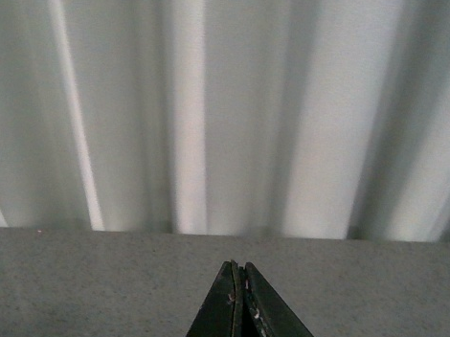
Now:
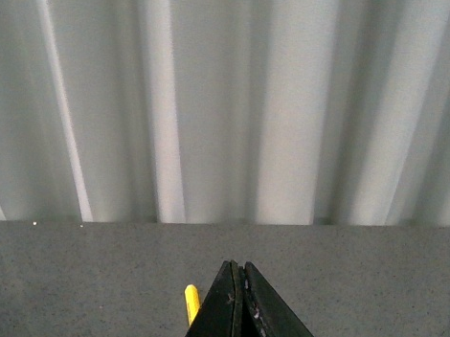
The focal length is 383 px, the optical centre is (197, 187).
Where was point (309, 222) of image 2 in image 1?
[343, 236]
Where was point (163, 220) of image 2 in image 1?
[182, 231]
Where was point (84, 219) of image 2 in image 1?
[94, 228]
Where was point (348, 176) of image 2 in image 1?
[388, 187]
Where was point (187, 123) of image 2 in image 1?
[214, 126]
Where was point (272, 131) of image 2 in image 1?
[309, 137]
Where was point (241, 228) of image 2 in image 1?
[268, 242]
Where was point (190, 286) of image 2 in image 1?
hidden
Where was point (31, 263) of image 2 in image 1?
[36, 281]
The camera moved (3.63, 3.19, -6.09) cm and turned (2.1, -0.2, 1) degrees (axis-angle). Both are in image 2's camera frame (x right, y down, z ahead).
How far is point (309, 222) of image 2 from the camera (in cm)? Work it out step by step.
In image 1: (343, 236)
Lens distortion: small
With the camera's turn undone = (343, 236) rotated by (-2.1, 0.2, -1) degrees = (346, 248)
Disparity in x = 346 - 309 = 37 px
Pixels from centre = 346 - 197 = 149 px
Depth = (focal length × move right - pixels from centre × move ahead) / disparity = (383 × 3.63 - 149 × (-6.09)) / 37 = (1390.29 - (-907.41)) / 37 = 2297.7 / 37 = 62.1 cm
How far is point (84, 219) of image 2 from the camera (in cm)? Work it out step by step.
In image 1: (94, 228)
Lens distortion: small
With the camera's turn undone = (94, 228) rotated by (-2.1, 0.2, -1) degrees = (96, 244)
Disparity in y = 244 - 219 = 25 px
Pixels from centre = 244 - 187 = 57 px
Depth = (focal length × move down - pixels from centre × move ahead) / disparity = (383 × 3.19 - 57 × (-6.09)) / 25 = (1221.77 - (-347.13)) / 25 = 1568.9 / 25 = 62.8 cm
